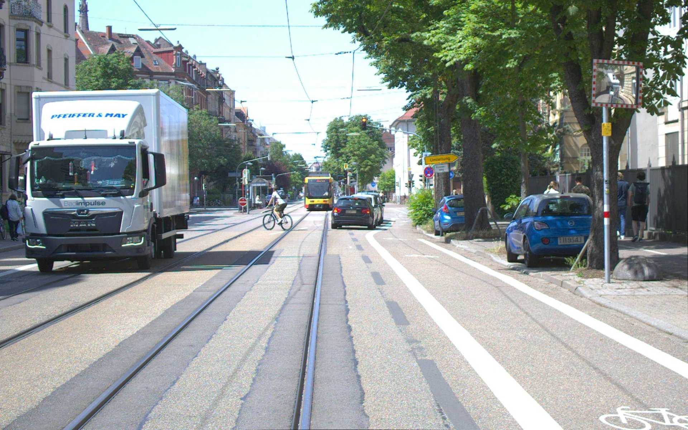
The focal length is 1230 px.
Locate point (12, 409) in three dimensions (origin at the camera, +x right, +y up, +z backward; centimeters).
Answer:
(-229, -137, -854)

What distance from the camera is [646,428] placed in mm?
7952

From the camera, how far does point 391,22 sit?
40985 millimetres

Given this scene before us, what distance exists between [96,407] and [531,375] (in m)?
3.63

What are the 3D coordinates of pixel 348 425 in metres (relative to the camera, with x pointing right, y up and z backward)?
(0.05, -1.36, -7.83)

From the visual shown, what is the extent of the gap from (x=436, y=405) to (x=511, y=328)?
526 cm

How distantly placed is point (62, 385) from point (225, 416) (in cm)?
197

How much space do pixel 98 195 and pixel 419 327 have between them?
1140 centimetres

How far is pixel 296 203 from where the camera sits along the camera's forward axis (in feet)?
163

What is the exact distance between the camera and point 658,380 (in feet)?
32.9

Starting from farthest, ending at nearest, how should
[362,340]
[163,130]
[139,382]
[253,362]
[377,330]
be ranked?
[163,130] → [377,330] → [362,340] → [253,362] → [139,382]

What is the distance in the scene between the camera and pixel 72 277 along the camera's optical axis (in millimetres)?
21804

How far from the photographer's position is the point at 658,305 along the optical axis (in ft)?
52.9

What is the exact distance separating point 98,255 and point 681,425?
1749 cm

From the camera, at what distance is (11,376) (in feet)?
32.5

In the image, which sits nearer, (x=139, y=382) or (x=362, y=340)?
(x=139, y=382)

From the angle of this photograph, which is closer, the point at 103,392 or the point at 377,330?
the point at 103,392

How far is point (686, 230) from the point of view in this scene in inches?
1237

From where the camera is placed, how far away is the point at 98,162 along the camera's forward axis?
24256mm

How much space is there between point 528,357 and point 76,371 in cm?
401

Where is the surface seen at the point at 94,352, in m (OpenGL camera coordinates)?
(-2.30, -1.31, -11.43)

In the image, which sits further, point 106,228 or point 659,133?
point 659,133

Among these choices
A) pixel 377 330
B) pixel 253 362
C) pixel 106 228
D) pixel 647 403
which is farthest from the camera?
pixel 106 228
